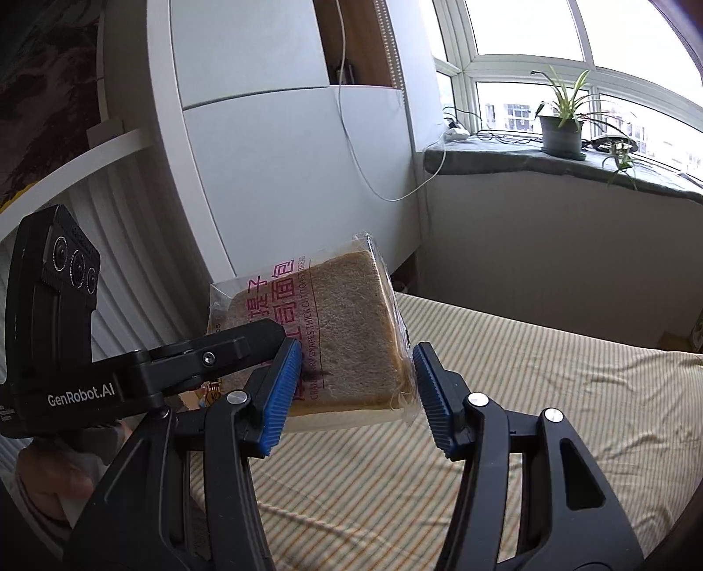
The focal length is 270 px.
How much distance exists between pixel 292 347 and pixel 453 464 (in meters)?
0.232

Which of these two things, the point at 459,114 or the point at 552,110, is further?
the point at 459,114

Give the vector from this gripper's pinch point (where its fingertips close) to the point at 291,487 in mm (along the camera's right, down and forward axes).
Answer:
(-65, 182, 84)

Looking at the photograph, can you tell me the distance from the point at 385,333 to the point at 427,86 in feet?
3.118

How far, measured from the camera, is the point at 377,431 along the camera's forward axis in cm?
26.4

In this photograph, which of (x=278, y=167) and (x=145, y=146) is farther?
(x=278, y=167)

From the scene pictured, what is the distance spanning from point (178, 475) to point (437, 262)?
35.53 inches

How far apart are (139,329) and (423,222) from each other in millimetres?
821

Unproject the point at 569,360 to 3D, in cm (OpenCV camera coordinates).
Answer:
(29.3, 11.2, 26.6)

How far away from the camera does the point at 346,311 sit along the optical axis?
0.109m

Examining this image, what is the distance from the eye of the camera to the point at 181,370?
0.068 metres

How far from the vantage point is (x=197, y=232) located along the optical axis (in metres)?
0.322

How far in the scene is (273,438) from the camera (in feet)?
0.216

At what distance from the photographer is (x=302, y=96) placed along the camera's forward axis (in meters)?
0.404

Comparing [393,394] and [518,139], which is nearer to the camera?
[393,394]

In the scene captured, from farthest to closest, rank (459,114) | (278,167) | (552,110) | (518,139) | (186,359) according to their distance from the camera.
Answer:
(459,114) > (518,139) > (552,110) > (278,167) > (186,359)

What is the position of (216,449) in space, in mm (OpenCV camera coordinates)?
(-32, 40, 47)

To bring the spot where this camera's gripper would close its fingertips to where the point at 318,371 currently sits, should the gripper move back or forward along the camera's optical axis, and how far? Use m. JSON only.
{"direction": "back", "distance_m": 0.026}

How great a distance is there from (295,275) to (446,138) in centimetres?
96.8

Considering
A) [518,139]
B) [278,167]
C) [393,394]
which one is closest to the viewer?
[393,394]

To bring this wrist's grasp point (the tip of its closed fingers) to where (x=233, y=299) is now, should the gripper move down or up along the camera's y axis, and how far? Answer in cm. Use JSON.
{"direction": "up", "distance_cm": 2.5}

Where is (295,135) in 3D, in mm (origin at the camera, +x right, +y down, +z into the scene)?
(-100, -249, 421)

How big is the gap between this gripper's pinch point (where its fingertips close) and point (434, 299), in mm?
888

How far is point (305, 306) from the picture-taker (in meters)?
0.116

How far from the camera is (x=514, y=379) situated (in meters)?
0.276

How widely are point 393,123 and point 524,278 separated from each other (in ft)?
1.900

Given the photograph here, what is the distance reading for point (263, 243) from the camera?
426 millimetres
